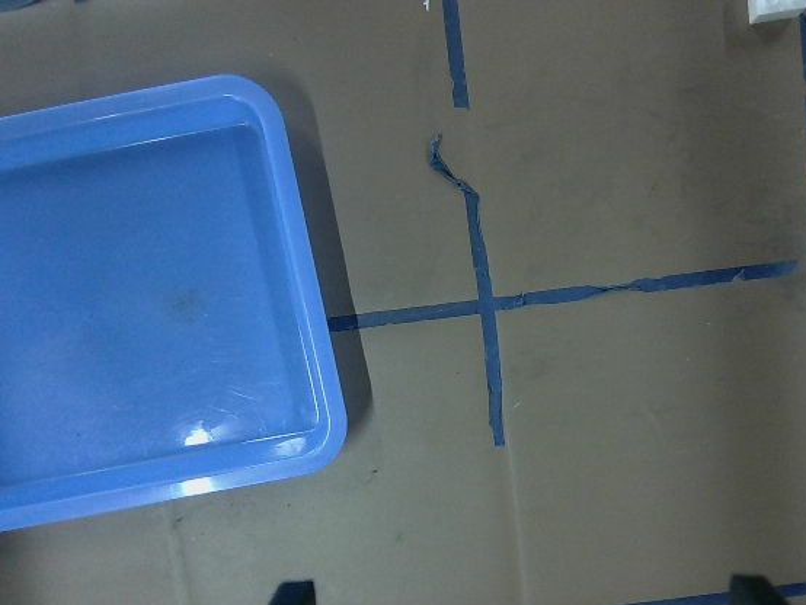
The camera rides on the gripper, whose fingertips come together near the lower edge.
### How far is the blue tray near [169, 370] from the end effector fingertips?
It measures 0.389 meters.

